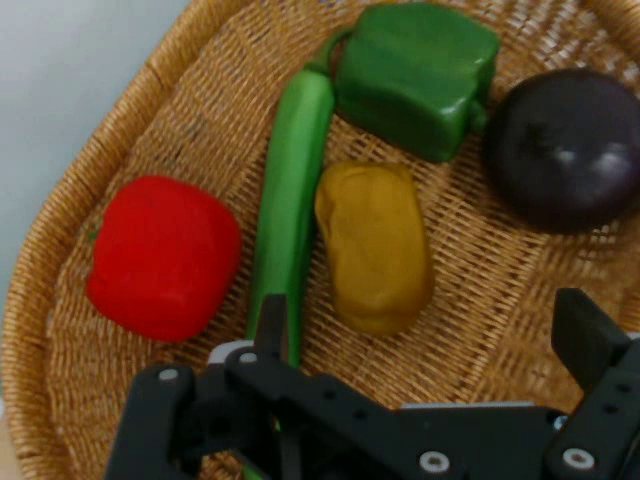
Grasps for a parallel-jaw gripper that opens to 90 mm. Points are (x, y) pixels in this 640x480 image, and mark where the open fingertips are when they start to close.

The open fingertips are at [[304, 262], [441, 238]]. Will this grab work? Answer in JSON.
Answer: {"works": true}

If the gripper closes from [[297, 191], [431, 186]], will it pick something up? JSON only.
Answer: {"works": true}

